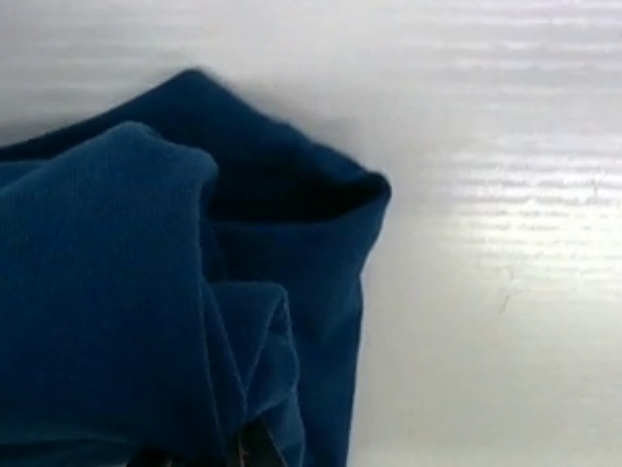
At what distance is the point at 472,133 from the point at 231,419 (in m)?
0.097

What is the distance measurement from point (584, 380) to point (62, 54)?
0.155 metres

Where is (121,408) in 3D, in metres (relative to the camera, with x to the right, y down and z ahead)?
(-0.031, 0.029, 0.130)

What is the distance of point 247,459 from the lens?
113 mm

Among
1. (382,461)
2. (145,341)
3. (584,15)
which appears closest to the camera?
(145,341)

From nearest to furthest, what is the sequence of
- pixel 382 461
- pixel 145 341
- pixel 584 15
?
pixel 145 341 → pixel 584 15 → pixel 382 461

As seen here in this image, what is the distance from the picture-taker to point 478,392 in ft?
0.717

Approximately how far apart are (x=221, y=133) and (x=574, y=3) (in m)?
0.081

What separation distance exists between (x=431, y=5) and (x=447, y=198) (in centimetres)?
4.5

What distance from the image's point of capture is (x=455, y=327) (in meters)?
0.211

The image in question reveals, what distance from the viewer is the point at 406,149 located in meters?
0.194

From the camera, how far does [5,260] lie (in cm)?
13.7

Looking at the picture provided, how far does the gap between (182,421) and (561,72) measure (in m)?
0.117

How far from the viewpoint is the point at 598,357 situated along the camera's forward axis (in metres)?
0.215

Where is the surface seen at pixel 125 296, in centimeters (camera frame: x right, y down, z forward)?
(-3.1, 1.1, 13.3)

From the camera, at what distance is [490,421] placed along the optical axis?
0.728ft

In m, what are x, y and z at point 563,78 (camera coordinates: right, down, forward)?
(0.056, -0.034, 0.189)

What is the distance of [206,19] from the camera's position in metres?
0.183

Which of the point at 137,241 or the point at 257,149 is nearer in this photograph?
the point at 137,241

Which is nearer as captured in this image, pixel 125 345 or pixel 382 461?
pixel 125 345

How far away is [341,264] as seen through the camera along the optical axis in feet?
0.629

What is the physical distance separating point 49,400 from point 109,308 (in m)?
0.019

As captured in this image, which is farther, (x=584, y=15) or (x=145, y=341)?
(x=584, y=15)
